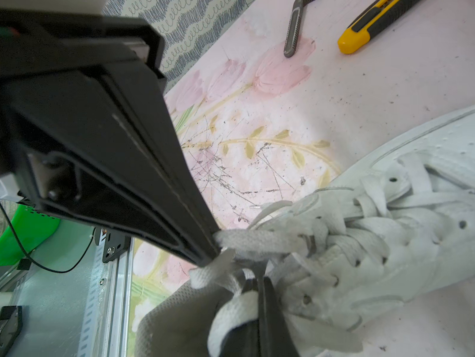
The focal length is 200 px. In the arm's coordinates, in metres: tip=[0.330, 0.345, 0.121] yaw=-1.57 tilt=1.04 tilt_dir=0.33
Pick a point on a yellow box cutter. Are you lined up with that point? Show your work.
Yellow box cutter: at (383, 11)
Spot straight below the gripper: (315, 289)
Offset right in the picture: about 0.121 m
Offset up in the picture: about 0.258 m
Picture right, in the arm's axes = (cos(yaw), sin(yaw)) = (cos(-1.57), sin(-1.57)) = (0.001, -1.000)
Picture up, in the arm's axes = (-sin(yaw), cos(yaw)) = (1.000, 0.001)
Move = offset right * picture right + offset up * picture up = 0.121 * (0.001, -1.000) + 0.258 * (1.000, 0.001) = (0.258, -0.121) m
New position = tip + move = (0.330, 0.345) + (0.258, -0.121) = (0.588, 0.224) m
Distance to move = sqrt(0.258^2 + (-0.121)^2) = 0.285 m
Lined up (within 0.02 m)? 0.285 >= 0.02, so no
